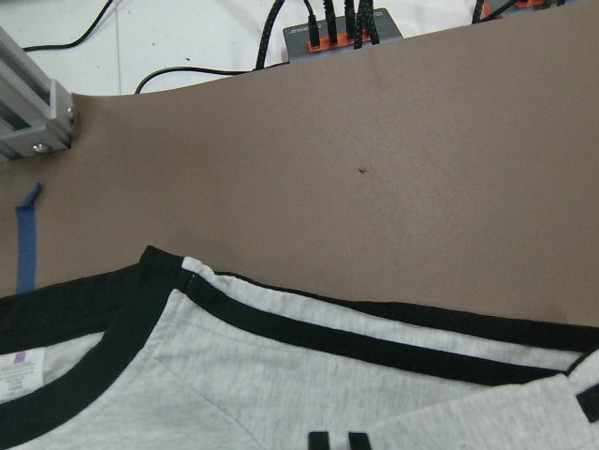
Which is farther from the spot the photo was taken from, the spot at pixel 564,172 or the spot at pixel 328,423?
The spot at pixel 564,172

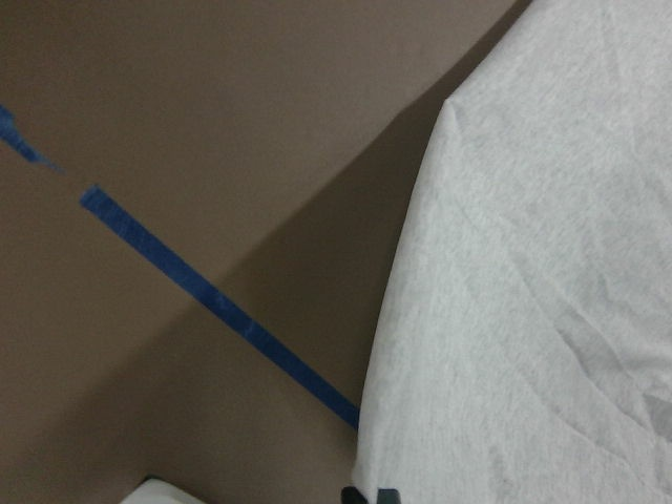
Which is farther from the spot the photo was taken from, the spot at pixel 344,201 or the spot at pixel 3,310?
The spot at pixel 344,201

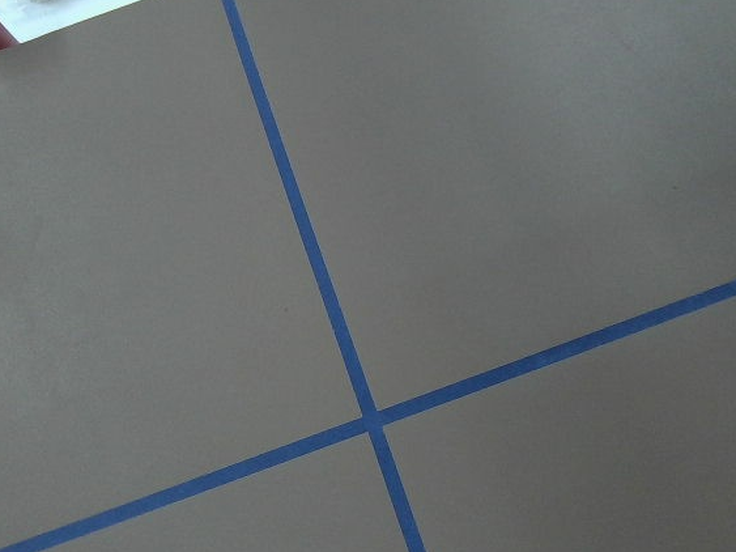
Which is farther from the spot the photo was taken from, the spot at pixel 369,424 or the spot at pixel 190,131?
The spot at pixel 190,131

